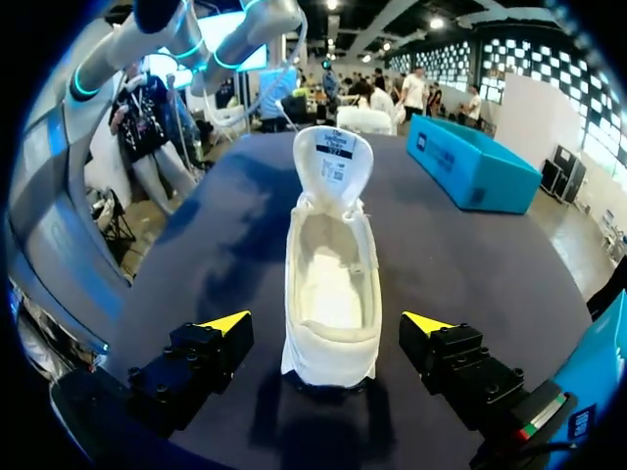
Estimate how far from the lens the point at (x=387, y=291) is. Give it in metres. 0.248 metres
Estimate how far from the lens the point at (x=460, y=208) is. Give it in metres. 0.388 metres
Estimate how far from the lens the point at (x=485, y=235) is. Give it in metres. 0.326 metres
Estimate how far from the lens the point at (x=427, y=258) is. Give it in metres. 0.288 metres
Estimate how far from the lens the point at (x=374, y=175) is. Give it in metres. 0.481 metres
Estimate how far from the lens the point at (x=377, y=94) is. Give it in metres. 1.646 metres
